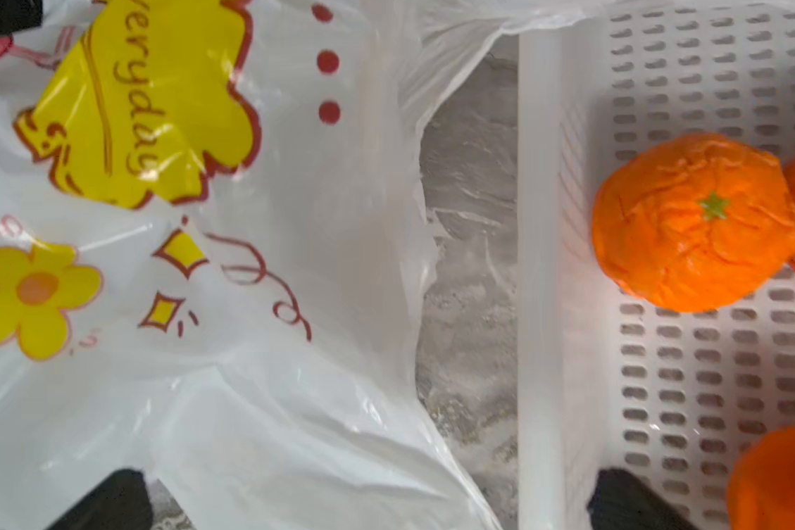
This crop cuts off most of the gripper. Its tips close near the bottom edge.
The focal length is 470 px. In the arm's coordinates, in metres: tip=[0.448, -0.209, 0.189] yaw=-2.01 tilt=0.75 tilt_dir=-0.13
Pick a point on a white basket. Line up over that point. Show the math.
White basket: pixel (651, 389)
Where the gripper would land: (458, 409)
Offset right in the picture ≈ 0.095 m
Offset up in the picture ≈ 0.012 m
Picture right, in the arm's axes = (cos(yaw), sin(yaw)) = (cos(-2.01), sin(-2.01)) = (-0.425, -0.905)
Picture up, in the arm's axes = (-sin(yaw), cos(yaw)) = (0.905, -0.425)
Move = offset right · picture right + offset up · picture up = 0.095 · (-0.425, -0.905) + 0.012 · (0.905, -0.425) = (-0.030, -0.091) m
New position = tip + move = (0.448, -0.209) + (-0.030, -0.091) = (0.418, -0.300) m
Distance to move = √((-0.030)² + (-0.091)²) = 0.096 m
Lined up already (within 0.02 m)? 0.096 ≥ 0.02, so no
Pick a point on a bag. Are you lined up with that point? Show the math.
Bag: pixel (8, 316)
Where the gripper would land: (458, 409)
Offset right in the picture ≈ -0.123 m
Offset up in the picture ≈ 0.037 m
Picture right, in the arm's axes = (cos(yaw), sin(yaw)) = (cos(-2.01), sin(-2.01)) = (-0.425, -0.905)
Picture up, in the arm's axes = (-sin(yaw), cos(yaw)) = (0.905, -0.425)
Move = offset right · picture right + offset up · picture up = -0.123 · (-0.425, -0.905) + 0.037 · (0.905, -0.425) = (0.086, 0.096) m
New position = tip + move = (0.448, -0.209) + (0.086, 0.096) = (0.534, -0.113) m
Distance to move = √(0.086² + 0.096²) = 0.129 m
Lined up (within 0.02 m)? 0.129 ≥ 0.02, so no
